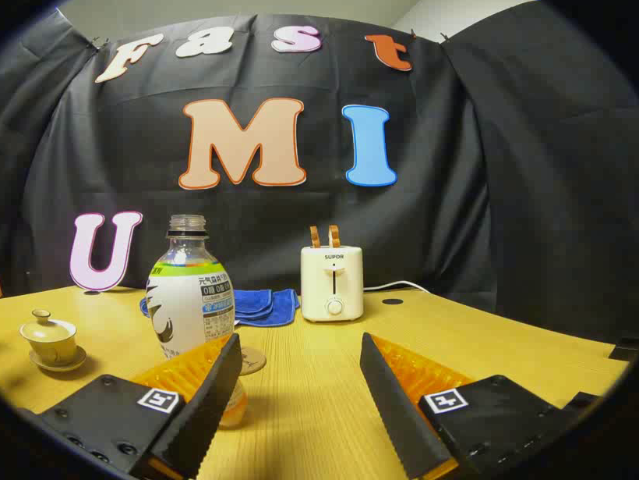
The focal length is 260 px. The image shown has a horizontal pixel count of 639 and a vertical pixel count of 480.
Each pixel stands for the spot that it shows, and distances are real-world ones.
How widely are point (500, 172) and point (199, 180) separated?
103.9 centimetres

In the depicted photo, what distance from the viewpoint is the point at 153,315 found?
0.12 m

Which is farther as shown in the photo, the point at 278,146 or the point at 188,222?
the point at 278,146

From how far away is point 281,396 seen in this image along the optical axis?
0.23m

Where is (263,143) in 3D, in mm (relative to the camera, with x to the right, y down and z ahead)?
(-163, -321, 666)

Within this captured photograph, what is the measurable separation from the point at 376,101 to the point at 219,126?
0.54 metres

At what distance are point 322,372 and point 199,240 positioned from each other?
0.26 metres

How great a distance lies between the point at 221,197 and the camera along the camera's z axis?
0.68m

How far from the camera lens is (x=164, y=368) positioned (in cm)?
8.8

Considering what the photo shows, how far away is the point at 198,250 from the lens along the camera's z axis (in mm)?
151

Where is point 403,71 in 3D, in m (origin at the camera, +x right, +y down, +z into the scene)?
(0.360, -0.771, 0.755)

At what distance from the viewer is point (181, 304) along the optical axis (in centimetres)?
12.6

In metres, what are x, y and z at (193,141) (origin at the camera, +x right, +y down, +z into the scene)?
(-0.369, -0.328, 0.614)

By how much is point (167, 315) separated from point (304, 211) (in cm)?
63.2

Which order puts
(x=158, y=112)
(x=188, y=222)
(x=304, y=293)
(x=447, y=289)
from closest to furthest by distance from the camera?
(x=188, y=222)
(x=304, y=293)
(x=158, y=112)
(x=447, y=289)

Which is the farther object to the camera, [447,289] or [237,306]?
[447,289]

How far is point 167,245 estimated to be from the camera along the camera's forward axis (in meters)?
0.67

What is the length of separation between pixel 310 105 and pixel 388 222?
493mm

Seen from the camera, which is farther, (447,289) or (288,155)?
(447,289)

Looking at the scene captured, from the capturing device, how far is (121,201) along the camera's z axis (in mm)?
624

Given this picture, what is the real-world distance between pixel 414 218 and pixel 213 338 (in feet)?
2.49

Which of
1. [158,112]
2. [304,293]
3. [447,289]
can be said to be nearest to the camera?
[304,293]

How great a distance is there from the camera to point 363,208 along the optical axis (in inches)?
30.22
